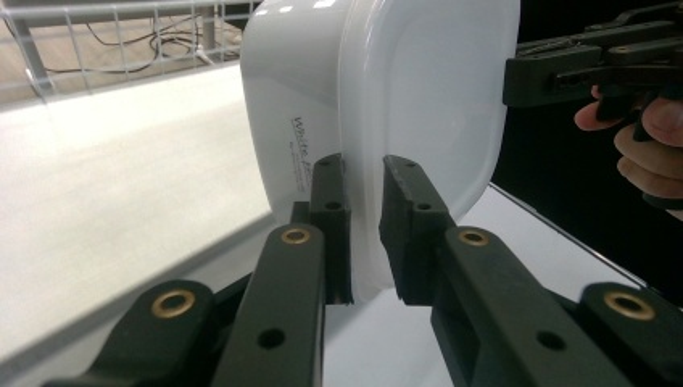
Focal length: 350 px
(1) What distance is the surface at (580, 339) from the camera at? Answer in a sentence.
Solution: The surface at (580, 339) appears at a camera distance of 50 millimeters.
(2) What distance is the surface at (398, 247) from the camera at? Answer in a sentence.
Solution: The surface at (398, 247) appears at a camera distance of 89 millimeters.
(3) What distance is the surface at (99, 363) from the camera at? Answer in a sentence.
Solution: The surface at (99, 363) appears at a camera distance of 46 millimeters.
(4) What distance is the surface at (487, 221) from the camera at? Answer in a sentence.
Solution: The surface at (487, 221) appears at a camera distance of 540 millimeters.
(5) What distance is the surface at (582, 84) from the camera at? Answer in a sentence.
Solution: The surface at (582, 84) appears at a camera distance of 159 millimeters.
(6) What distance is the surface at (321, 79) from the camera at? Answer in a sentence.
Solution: The surface at (321, 79) appears at a camera distance of 128 millimeters.
